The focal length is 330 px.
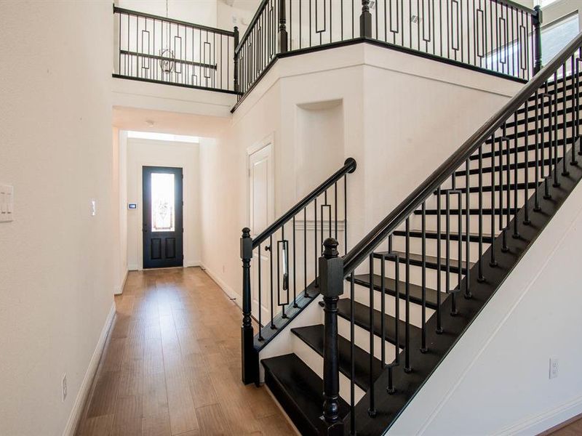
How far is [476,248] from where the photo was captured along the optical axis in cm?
221

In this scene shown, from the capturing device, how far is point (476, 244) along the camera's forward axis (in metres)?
2.23

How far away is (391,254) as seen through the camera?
159cm

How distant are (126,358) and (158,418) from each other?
41.6 inches

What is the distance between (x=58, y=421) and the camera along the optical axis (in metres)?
1.64

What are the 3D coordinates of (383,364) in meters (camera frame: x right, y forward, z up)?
(0.43, 1.53, -0.68)

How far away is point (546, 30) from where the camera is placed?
5.46 metres

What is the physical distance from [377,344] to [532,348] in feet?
2.91

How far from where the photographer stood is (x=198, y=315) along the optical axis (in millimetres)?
4124

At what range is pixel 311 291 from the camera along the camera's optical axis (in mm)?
2801

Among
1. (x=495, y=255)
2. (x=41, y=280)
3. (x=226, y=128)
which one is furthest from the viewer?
(x=226, y=128)

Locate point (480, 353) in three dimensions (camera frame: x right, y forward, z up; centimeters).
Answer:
(101, 176, -72)

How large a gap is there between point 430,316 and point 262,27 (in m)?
3.55

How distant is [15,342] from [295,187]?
7.58 feet

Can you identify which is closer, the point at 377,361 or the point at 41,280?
the point at 41,280

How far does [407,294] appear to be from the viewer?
4.86ft

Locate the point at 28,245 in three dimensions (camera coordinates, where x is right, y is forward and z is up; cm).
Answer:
(-105, 130, -11)

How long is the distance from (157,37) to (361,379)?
683 centimetres

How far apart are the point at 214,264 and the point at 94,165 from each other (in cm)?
383

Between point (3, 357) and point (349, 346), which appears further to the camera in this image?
point (349, 346)

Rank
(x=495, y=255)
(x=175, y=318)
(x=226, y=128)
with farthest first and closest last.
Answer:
(x=226, y=128) > (x=175, y=318) > (x=495, y=255)

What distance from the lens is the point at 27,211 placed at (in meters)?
1.30

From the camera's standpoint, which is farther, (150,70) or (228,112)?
(150,70)
